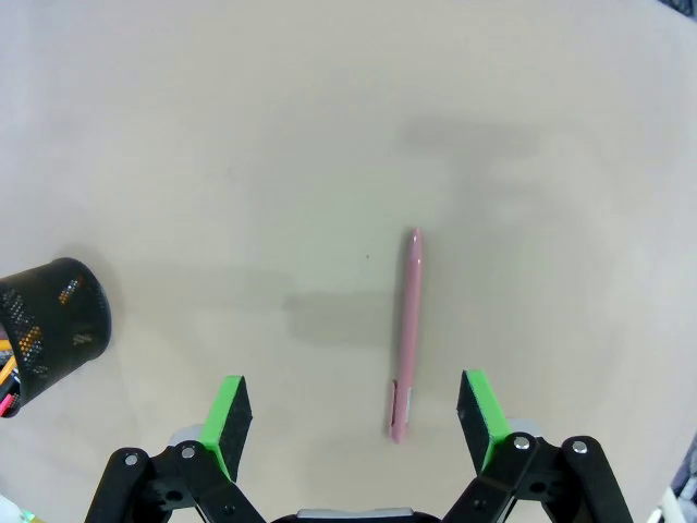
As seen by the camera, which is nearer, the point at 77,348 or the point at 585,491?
the point at 585,491

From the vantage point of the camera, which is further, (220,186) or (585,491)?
(220,186)

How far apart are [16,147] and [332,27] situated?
266 mm

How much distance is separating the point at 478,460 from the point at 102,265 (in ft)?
0.853

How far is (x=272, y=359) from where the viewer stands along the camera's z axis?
0.810 ft

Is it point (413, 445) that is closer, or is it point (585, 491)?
point (585, 491)

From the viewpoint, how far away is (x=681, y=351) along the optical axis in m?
0.228

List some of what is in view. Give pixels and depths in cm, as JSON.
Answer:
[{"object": "reddish-brown pen", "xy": [405, 332], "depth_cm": 23.3}]

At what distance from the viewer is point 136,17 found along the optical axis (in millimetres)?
205

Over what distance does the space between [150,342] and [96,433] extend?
123 millimetres

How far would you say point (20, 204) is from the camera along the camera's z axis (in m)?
0.238

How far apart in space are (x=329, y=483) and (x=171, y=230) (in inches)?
8.27

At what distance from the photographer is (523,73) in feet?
0.660

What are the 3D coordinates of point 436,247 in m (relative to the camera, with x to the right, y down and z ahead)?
(0.051, -0.014, 0.226)

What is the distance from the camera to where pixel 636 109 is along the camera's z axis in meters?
0.198

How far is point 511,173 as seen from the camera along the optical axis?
0.704 ft

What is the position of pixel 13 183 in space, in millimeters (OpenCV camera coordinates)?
(-274, -73, 235)

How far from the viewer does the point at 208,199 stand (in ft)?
0.751
